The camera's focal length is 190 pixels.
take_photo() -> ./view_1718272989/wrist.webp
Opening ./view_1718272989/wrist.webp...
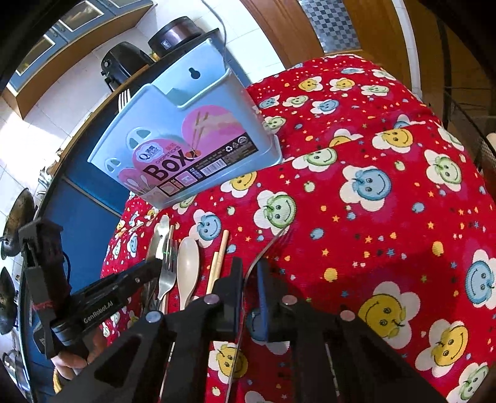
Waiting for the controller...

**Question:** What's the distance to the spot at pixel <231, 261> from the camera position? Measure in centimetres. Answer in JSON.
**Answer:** {"answer_cm": 15.3}

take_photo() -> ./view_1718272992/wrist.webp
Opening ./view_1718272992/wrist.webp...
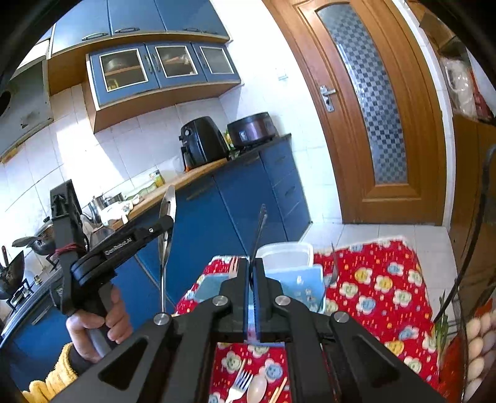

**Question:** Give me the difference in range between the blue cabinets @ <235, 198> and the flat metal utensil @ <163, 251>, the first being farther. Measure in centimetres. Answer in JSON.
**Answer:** {"answer_cm": 72.0}

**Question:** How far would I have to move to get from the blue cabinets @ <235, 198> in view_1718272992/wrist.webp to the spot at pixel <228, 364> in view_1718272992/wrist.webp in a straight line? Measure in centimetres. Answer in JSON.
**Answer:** {"answer_cm": 77.5}

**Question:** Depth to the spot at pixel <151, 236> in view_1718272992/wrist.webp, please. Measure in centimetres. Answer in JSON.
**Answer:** {"answer_cm": 20.0}

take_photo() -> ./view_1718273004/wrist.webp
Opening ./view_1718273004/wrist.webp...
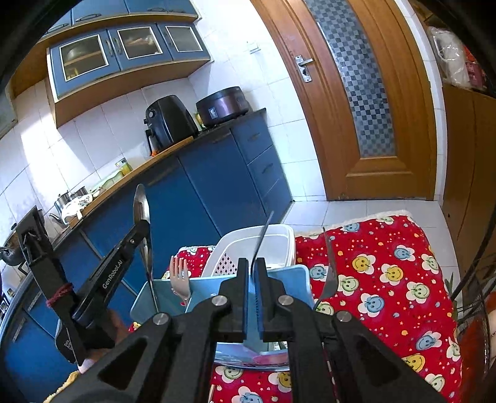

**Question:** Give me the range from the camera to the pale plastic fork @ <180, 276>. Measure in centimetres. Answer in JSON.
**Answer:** {"answer_cm": 18.7}

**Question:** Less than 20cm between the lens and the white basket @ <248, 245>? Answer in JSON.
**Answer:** {"answer": false}

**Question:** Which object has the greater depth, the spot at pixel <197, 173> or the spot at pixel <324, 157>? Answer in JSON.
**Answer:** {"answer": "spot at pixel <324, 157>"}

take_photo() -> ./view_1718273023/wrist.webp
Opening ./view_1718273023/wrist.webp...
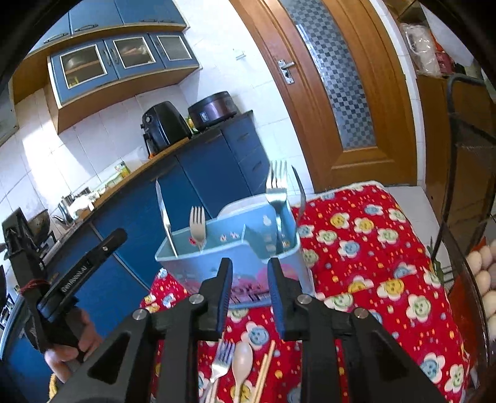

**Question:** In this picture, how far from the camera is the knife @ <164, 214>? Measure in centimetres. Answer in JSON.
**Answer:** {"answer_cm": 28.8}

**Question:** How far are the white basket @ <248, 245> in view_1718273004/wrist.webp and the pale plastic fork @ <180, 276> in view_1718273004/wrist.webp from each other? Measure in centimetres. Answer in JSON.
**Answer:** {"answer_cm": 15.6}

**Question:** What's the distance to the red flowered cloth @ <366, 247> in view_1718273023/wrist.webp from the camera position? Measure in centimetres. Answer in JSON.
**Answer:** {"answer_cm": 26.5}

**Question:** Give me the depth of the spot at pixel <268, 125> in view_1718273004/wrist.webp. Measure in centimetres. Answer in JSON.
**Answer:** {"answer_cm": 123.9}

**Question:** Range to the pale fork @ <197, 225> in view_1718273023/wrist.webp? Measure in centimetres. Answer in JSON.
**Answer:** {"answer_cm": 26.6}

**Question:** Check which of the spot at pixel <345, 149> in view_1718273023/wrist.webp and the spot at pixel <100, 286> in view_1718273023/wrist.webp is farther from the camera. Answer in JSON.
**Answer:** {"answer": "spot at pixel <345, 149> in view_1718273023/wrist.webp"}

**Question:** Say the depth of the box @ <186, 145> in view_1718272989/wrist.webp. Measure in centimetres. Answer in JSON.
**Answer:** {"answer_cm": 15.9}

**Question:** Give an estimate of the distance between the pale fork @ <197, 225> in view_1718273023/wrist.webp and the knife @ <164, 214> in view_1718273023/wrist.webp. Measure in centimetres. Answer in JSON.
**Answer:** {"answer_cm": 6.9}

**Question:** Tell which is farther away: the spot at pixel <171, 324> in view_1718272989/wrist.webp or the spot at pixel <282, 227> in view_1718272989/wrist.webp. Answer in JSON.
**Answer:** {"answer": "spot at pixel <282, 227> in view_1718272989/wrist.webp"}

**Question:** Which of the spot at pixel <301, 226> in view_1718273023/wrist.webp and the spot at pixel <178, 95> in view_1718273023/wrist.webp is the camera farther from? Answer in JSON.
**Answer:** {"answer": "spot at pixel <178, 95> in view_1718273023/wrist.webp"}

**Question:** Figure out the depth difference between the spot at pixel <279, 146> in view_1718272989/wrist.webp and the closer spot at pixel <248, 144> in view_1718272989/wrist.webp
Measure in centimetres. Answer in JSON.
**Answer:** {"answer_cm": 3.2}

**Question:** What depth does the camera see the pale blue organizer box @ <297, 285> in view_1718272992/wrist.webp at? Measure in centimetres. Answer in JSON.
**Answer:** {"answer_cm": 26.4}

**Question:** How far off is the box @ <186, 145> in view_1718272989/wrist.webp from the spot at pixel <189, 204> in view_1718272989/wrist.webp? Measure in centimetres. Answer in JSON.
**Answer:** {"answer_cm": 6.8}

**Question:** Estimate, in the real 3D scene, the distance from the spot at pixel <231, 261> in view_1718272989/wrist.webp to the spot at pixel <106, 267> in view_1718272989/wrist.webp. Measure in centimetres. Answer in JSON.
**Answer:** {"answer_cm": 30.9}

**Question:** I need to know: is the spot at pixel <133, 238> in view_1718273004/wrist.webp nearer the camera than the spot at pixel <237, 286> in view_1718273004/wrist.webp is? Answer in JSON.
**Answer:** {"answer": false}

